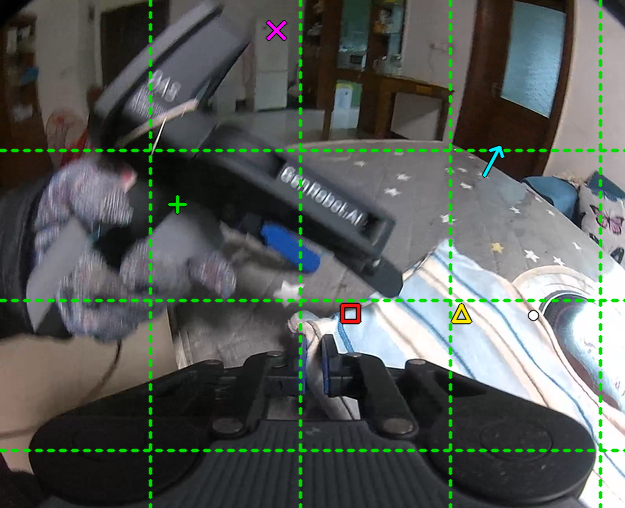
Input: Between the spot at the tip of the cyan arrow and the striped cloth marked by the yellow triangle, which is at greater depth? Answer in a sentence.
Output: The spot at the tip of the cyan arrow is further.
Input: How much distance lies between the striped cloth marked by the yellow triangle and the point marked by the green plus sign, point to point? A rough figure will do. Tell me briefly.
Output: Somewhere around 21 cm.
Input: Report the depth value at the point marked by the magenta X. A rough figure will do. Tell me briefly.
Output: 292 cm from the camera.
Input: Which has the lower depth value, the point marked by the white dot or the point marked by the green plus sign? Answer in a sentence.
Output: The point marked by the green plus sign is in front.
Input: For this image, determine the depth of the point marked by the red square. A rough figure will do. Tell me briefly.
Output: Depth: 20 cm.
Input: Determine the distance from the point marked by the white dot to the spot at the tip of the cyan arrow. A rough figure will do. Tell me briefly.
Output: About 233 cm apart.
